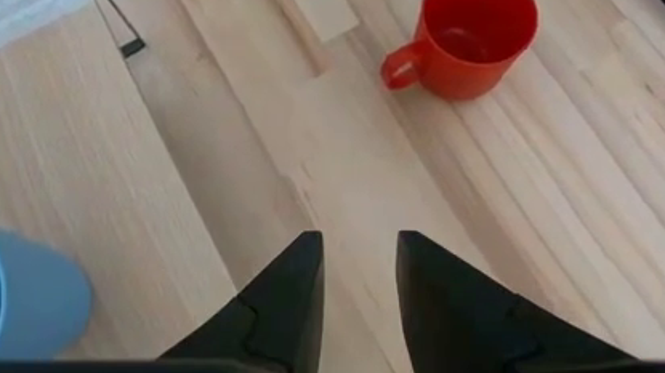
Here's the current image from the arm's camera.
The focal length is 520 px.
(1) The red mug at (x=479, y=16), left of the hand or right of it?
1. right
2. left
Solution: 1
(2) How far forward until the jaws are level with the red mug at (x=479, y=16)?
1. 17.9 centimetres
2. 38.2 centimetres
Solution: 2
